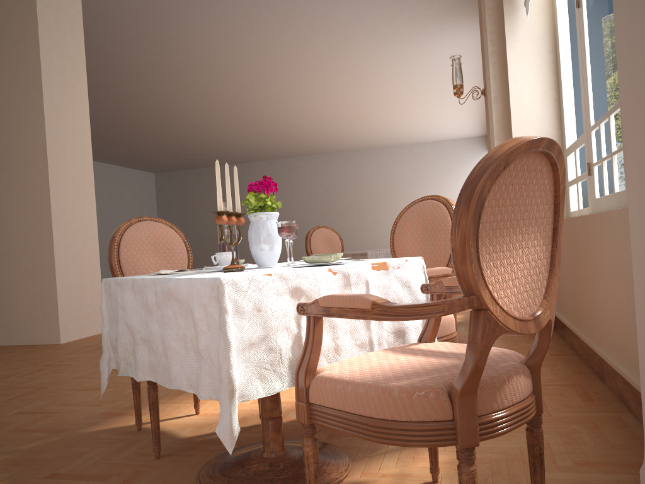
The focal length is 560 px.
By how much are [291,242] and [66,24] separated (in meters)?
4.97

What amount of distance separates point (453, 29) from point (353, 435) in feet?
28.6

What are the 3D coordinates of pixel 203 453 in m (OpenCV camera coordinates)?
(-0.44, 0.76, 2.07)

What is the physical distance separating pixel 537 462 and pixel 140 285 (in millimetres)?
1180

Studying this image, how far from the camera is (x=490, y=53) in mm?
4434

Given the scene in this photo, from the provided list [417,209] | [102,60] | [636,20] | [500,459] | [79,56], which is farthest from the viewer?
[102,60]

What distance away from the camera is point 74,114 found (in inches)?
222

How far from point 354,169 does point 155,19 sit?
12.2 meters

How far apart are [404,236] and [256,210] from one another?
932mm

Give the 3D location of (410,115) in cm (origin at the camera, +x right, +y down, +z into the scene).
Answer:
(230, -348, 1452)

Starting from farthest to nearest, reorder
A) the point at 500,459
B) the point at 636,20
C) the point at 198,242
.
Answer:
1. the point at 198,242
2. the point at 500,459
3. the point at 636,20

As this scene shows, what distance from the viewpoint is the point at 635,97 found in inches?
28.4

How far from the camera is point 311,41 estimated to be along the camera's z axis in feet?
29.0

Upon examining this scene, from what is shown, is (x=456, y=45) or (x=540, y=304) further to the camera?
(x=456, y=45)

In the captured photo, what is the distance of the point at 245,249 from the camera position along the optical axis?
67.1 ft

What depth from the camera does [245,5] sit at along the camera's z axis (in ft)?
24.4

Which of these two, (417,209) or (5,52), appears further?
(5,52)

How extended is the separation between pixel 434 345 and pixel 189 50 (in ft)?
27.6

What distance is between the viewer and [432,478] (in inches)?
66.3

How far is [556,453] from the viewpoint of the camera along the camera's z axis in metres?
1.84

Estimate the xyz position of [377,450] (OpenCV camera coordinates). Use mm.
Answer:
(195, 714, 1975)

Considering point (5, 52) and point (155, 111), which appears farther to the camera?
point (155, 111)

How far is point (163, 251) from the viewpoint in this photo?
2553mm
